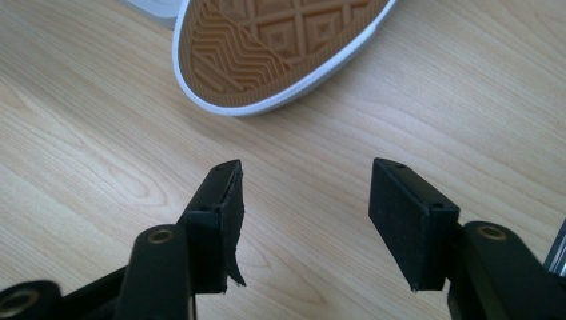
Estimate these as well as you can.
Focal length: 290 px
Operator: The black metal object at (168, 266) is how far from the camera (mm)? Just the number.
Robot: 73
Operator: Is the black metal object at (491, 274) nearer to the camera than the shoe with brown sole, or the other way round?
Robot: black metal object
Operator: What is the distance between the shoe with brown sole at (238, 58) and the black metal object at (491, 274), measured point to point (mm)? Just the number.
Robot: 140
